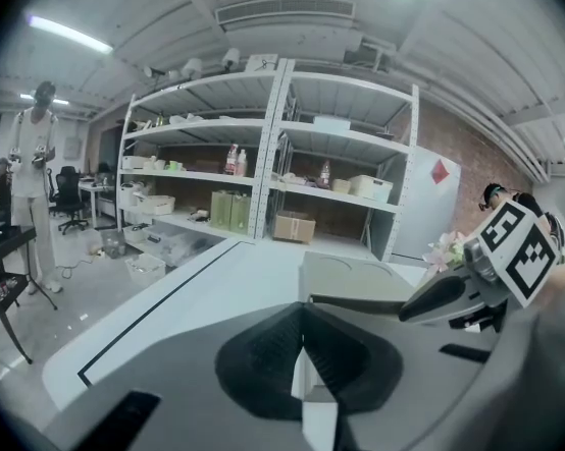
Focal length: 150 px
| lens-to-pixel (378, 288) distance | 24.3 cm. |
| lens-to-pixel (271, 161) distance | 101.0 cm. |
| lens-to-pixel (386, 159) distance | 108.7 cm. |
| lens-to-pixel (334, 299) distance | 21.7 cm. |
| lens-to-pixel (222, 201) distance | 113.7 cm. |
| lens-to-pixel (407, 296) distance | 21.6 cm. |
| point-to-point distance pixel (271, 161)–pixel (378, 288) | 98.2 cm. |
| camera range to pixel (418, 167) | 82.9 cm. |
